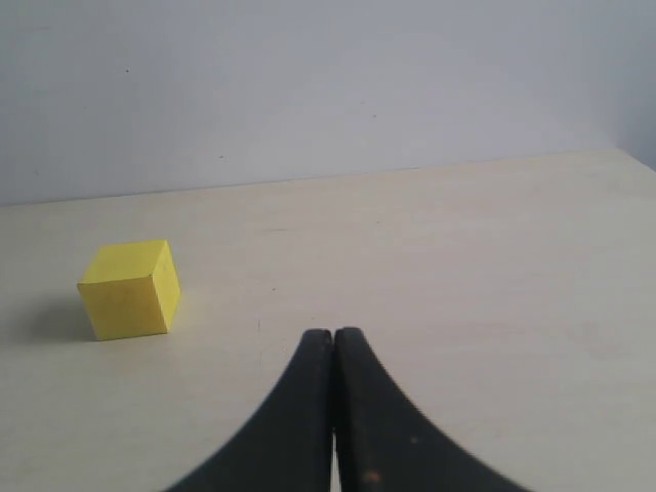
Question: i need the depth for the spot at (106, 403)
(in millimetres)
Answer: 351

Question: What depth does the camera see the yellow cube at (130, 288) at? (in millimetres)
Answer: 393

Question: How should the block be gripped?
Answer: Gently, by two opposite sides.

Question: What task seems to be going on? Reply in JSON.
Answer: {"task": "picking up a block"}

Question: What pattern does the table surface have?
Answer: The table has a faint, pale wood-like grain.

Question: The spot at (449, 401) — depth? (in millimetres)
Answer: 329

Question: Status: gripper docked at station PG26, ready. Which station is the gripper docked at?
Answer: The gripper is docked at station PG26.

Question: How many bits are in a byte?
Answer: Eight bits.

